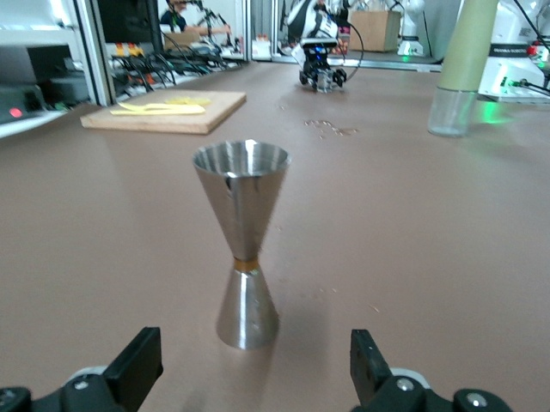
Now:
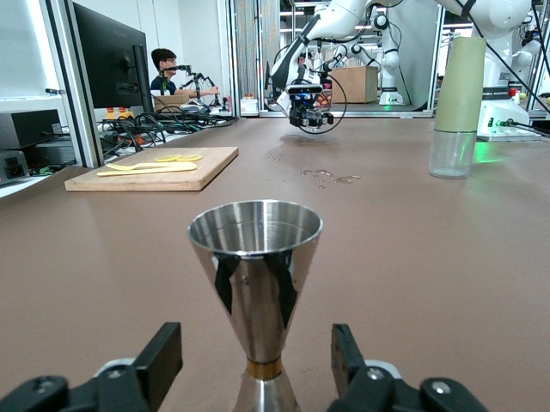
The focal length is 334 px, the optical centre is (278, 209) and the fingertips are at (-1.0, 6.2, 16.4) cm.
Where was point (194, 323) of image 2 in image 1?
[198, 244]
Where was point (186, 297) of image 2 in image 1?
[192, 224]
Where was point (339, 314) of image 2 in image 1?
[319, 244]
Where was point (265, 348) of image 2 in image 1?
[245, 248]
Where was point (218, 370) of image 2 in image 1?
[214, 276]
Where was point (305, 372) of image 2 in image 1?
[283, 282]
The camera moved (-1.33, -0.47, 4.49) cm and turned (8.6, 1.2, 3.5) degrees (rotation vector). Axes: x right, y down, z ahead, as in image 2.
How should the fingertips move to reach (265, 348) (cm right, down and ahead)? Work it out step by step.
In image 1: (245, 248)
Lens distortion: small
Without the rotation = (245, 248) rotated by (-8.6, -1.2, -3.5) degrees = (241, 302)
Parallax in y = 302 - 348 = -46 px
Pixels from centre = 302 - 209 = 93 px
Depth = (focal length * move down - pixels from centre * move ahead) / parallax = (334 * (-0.47) - 93 * 4.49) / (-46) = (-156.98 - 417.57) / (-46) = -574.55 / (-46) = 12.5 cm
Right of the camera = (x - centre x) * depth / focal length = (265 - 278) * 12.5 / 334 = -0.5 cm
Down from the camera = (y - centre y) * depth / focal length = (348 - 209) * 12.5 / 334 = 5.2 cm
From the fingertips = (right, down, depth) - fingertips = (-0.5, 5.2, 12.5) - (-1.0, 6.2, 16.4) = (0.5, -1.0, -3.9) cm
Would closing now pinch that exact spot? maybe
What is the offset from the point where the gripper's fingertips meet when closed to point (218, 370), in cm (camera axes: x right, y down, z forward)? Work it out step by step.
In image 1: (214, 276)
Lens distortion: small
Without the rotation = (214, 276) rotated by (-8.6, -1.2, -3.5) degrees = (210, 335)
Parallax in y = 335 - 370 = -35 px
Pixels from centre = 335 - 209 = 126 px
Depth = (focal length * move down - pixels from centre * move ahead) / parallax = (334 * (-0.47) - 126 * 4.49) / (-35) = (-156.98 - 565.74) / (-35) = -722.72 / (-35) = 20.6 cm
Right of the camera = (x - centre x) * depth / focal length = (218 - 278) * 20.6 / 334 = -3.7 cm
Down from the camera = (y - centre y) * depth / focal length = (370 - 209) * 20.6 / 334 = 9.9 cm
From the fingertips = (right, down, depth) - fingertips = (-3.7, 9.9, 20.6) - (-1.0, 6.2, 16.4) = (-2.7, 3.7, 4.2) cm
Would closing now pinch that exact spot? no
